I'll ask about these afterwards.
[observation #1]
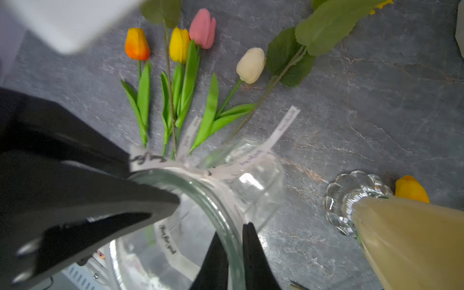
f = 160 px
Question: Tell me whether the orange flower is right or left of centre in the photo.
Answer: Left.

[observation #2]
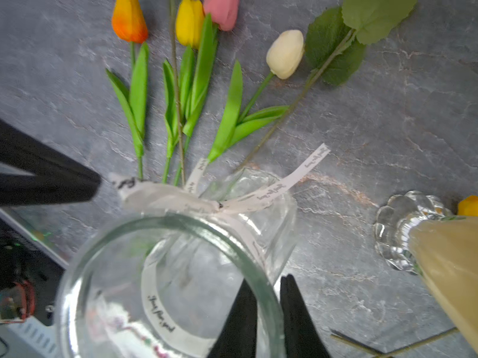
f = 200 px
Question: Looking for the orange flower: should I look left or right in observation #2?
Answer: Left.

